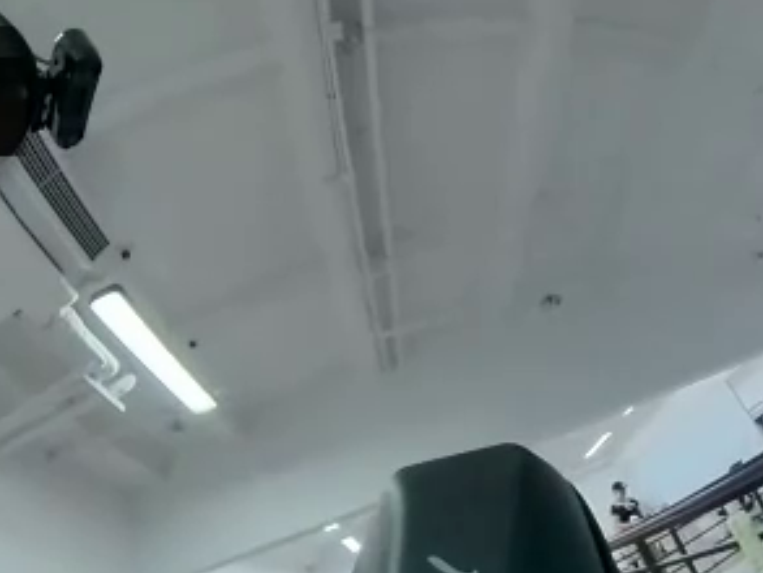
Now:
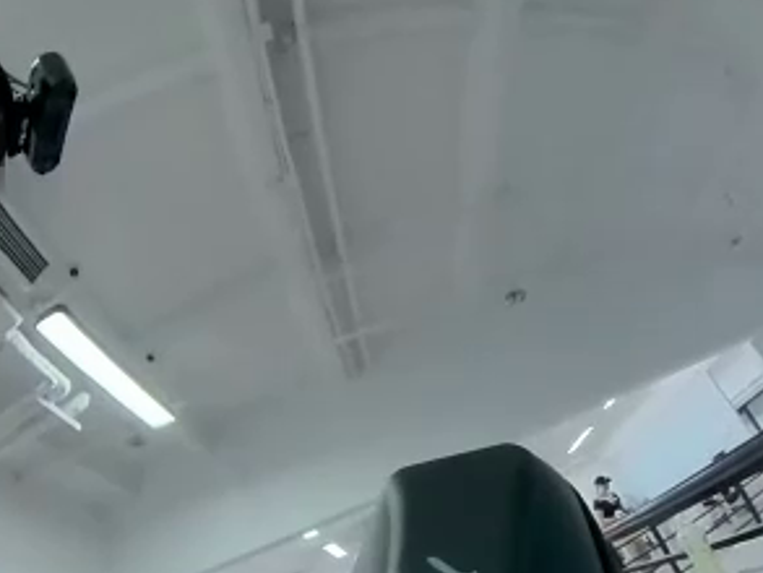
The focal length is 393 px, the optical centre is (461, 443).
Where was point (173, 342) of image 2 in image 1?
[216, 330]
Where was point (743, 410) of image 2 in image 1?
[760, 421]
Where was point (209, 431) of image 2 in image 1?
[244, 418]
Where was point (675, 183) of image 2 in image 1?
[706, 197]
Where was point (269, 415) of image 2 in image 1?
[302, 406]
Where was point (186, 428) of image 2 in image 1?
[223, 415]
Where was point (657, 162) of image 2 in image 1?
[690, 177]
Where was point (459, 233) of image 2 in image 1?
[498, 237]
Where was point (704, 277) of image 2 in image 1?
[728, 289]
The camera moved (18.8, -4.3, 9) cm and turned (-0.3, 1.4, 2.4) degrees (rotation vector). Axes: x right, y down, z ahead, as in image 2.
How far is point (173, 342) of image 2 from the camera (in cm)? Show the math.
Same point in image 1: (216, 330)
Lens distortion: too large to triangulate
Depth by eye ≈ 252.5 cm
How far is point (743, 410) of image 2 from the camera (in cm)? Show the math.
Same point in image 1: (760, 421)
Lens distortion: too large to triangulate
Depth by eye ≈ 530.8 cm
